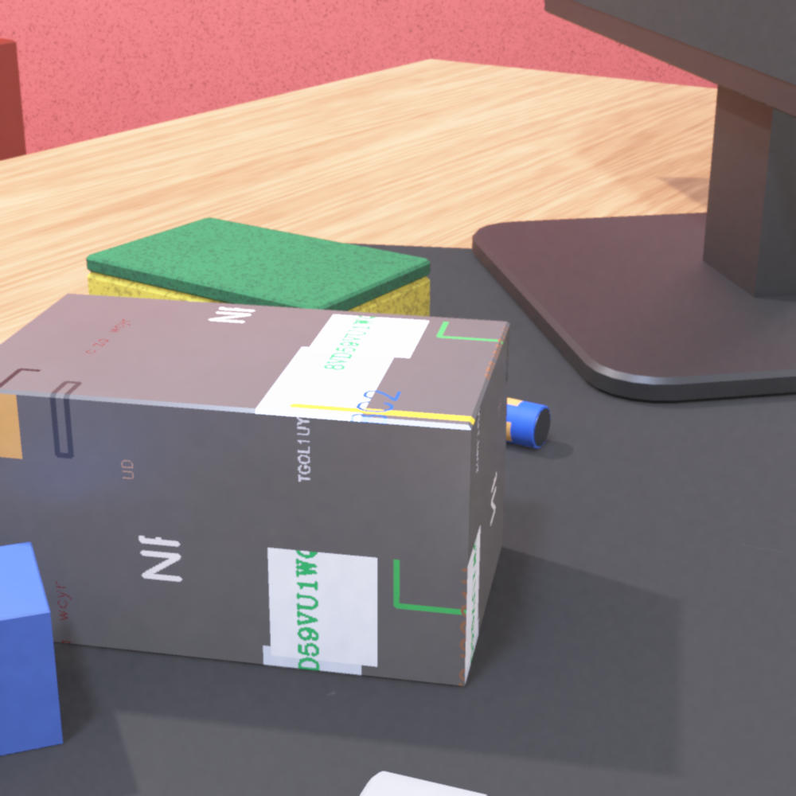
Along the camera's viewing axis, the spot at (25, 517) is 350 mm out.
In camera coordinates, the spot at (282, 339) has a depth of 372 mm.
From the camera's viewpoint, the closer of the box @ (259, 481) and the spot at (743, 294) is the box @ (259, 481).
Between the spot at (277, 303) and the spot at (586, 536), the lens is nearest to the spot at (586, 536).
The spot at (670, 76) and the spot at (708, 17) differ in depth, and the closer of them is the spot at (708, 17).
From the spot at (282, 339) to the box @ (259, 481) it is 51 mm.
